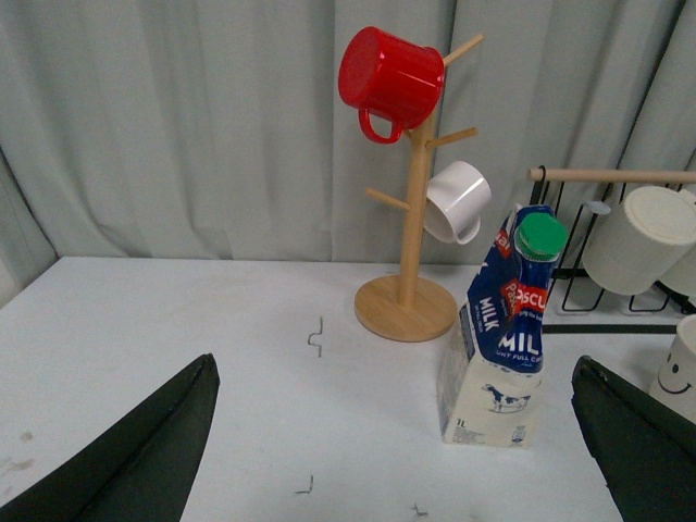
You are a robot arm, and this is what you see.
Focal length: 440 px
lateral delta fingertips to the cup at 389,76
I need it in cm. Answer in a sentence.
I need to move sideways to line up with the cup at 389,76, and the move is 2.5 centimetres to the right.
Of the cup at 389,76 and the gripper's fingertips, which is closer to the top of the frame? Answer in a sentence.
The cup at 389,76 is nearer the top of the frame than the gripper's fingertips.
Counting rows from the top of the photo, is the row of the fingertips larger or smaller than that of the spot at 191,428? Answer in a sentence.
The row number is smaller for the fingertips.
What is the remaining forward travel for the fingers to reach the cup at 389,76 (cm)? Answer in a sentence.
Depth-wise, along the approach, the cup at 389,76 lies in front of the fingers by 30.1 centimetres.
